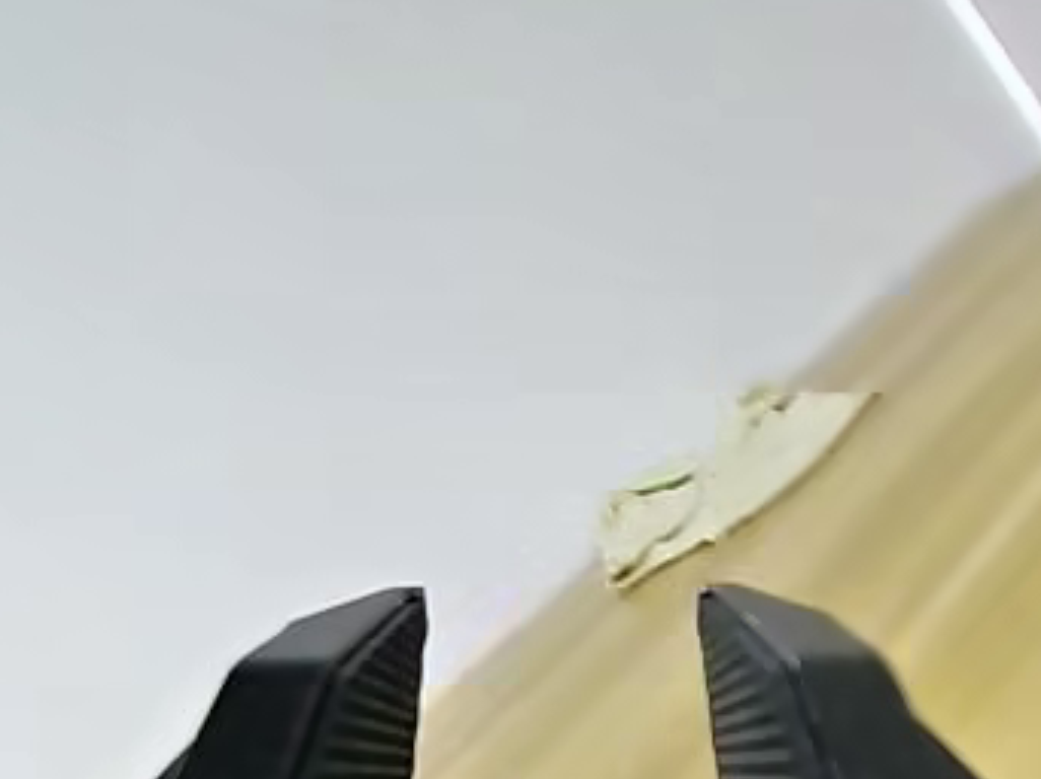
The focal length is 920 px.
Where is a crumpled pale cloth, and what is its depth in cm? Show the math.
Pixel: (732, 482)
Endpoints: (601, 567), (832, 393)
Size in the image = sqrt((832 - 601)^2 + (567 - 393)^2) = 289 px
Real size ≈ 22.2 cm
Depth = focal length * real size / size in the image = 920 * 22.2 / 289 = 70.7 cm
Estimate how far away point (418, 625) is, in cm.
9.1
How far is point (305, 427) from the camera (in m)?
0.657
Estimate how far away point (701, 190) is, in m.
0.777
